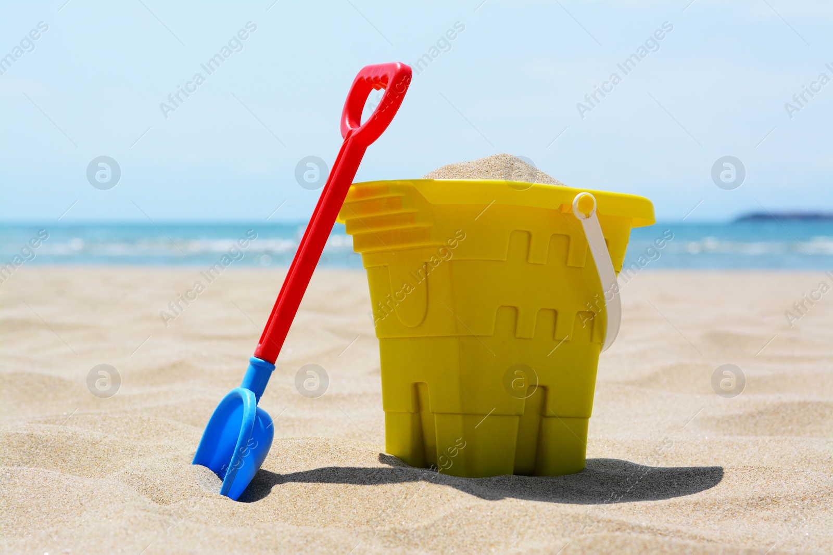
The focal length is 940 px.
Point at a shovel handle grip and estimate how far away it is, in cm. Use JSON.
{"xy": [335, 192], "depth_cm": 64.2}
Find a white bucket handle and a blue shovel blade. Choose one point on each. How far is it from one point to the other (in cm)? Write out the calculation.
White bucket handle: pixel (601, 266), depth: about 64.4 cm
Blue shovel blade: pixel (236, 441), depth: about 65.8 cm
Offset across the image: about 28.1 cm
Depth offset = 65.8 - 64.4 = 1.4 cm
Total distance = sqrt(offset across the image^2 + depth offset^2) = sqrt(28.1^2 + 1.4^2) = 28.1 cm
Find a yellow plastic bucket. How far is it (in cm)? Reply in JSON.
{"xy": [487, 317], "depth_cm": 64.0}
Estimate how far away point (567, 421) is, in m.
0.67
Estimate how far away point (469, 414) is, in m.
0.65
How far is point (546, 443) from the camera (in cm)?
66.8
